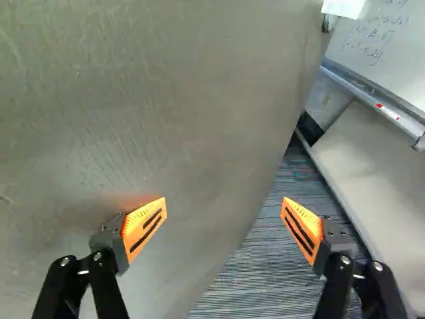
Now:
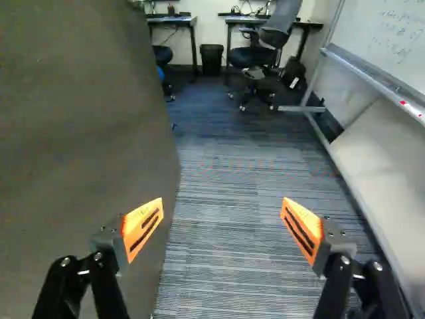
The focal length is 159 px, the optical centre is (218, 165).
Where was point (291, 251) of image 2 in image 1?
[281, 265]
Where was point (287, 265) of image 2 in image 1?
[277, 282]
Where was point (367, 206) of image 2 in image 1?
[352, 209]
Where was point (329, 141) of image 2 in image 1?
[310, 144]
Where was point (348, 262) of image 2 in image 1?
on the gripper
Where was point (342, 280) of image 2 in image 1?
on the gripper
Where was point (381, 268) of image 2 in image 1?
on the gripper
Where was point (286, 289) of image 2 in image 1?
[278, 309]
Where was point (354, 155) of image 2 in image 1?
[336, 157]
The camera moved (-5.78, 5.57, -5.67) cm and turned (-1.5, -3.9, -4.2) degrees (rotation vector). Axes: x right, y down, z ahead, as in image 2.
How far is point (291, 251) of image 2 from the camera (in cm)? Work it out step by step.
Same point in image 1: (281, 265)
Lens distortion: small
With the camera's turn undone = (281, 265) rotated by (1.5, 3.9, 4.2) degrees = (285, 267)
Disparity in y = 267 - 251 = 16 px
Pixels from centre = 267 - 165 = 102 px
Depth = (focal length · move down - pixels from centre · move ahead) / disparity = (159 · 5.57 - 102 · (-5.67)) / 16 = (885.63 - (-578.34)) / 16 = 1463.97 / 16 = 91.5 cm
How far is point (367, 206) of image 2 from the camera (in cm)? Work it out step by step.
Same point in image 1: (352, 209)
Lens distortion: small
With the camera's turn undone = (352, 209) rotated by (1.5, 3.9, 4.2) degrees = (367, 218)
Disparity in y = 218 - 206 = 12 px
Pixels from centre = 218 - 165 = 53 px
Depth = (focal length · move down - pixels from centre · move ahead) / disparity = (159 · 5.57 - 53 · (-5.67)) / 12 = (885.63 - (-300.51)) / 12 = 1186.14 / 12 = 98.8 cm
